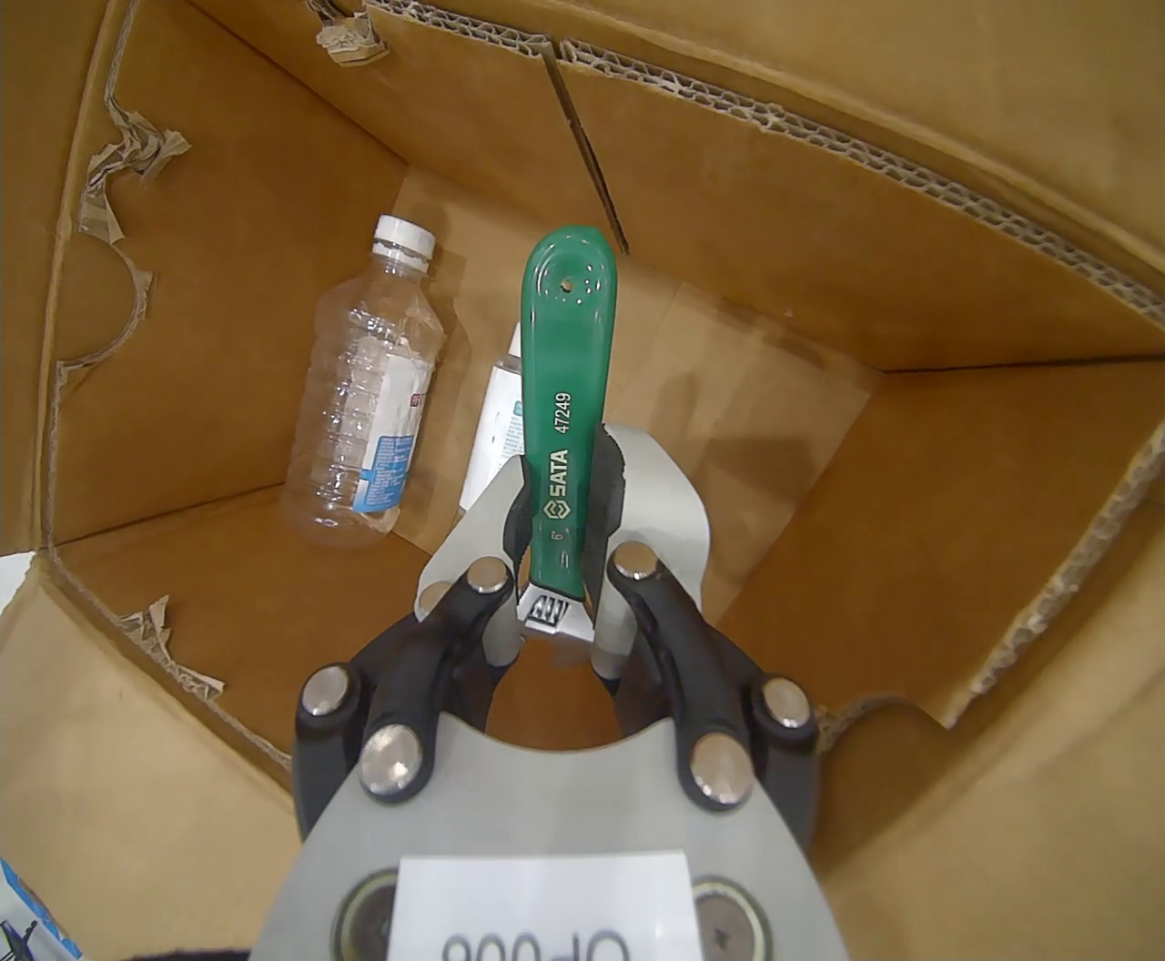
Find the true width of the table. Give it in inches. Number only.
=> not in view
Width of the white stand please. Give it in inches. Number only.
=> not in this picture
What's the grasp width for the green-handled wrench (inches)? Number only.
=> 0.8
